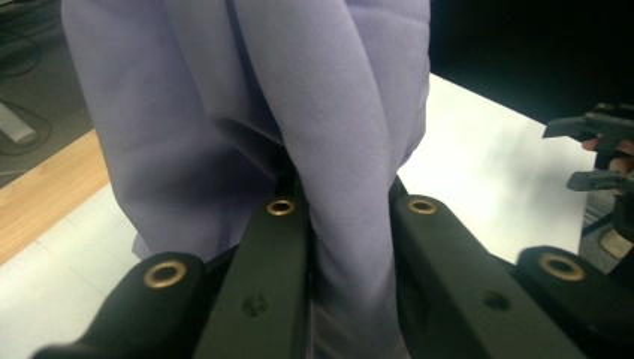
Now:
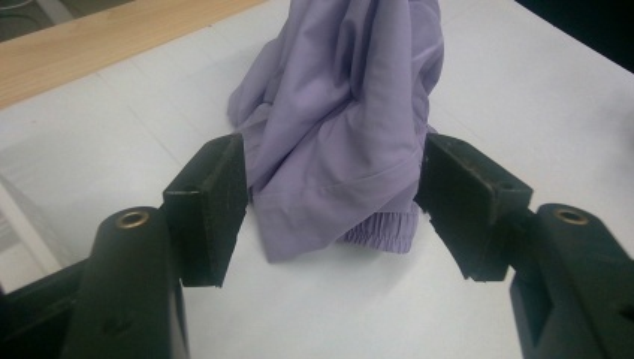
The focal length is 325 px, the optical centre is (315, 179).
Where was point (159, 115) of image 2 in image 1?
[100, 269]
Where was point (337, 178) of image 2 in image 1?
hidden
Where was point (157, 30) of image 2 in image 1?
[88, 175]
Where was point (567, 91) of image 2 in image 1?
[460, 143]
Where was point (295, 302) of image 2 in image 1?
out of view
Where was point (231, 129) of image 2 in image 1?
hidden
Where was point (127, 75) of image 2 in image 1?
[66, 235]
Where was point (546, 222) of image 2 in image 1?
on the gripper
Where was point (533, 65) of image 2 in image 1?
[428, 123]
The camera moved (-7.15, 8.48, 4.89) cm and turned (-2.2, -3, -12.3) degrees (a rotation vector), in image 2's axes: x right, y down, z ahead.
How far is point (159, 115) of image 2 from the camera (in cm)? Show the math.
Same point in image 1: (100, 269)
Lens distortion: small
With the camera's turn undone = (100, 269) rotated by (2.2, 3, 12.3) degrees = (113, 209)
Parallax in y = 209 − 115 = 94 px
Pixels from centre = 209 − 179 = 30 px
Depth = (focal length × move down − pixels from centre × move ahead) ÷ parallax = (325 × 8.48 − 30 × 4.89) ÷ 94 = (2756 − 146.7) ÷ 94 = 2609.3 ÷ 94 = 27.8 cm
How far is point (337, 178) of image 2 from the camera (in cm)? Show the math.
Same point in image 1: hidden, so can't triangulate
Estimated depth ≈ 20.3 cm
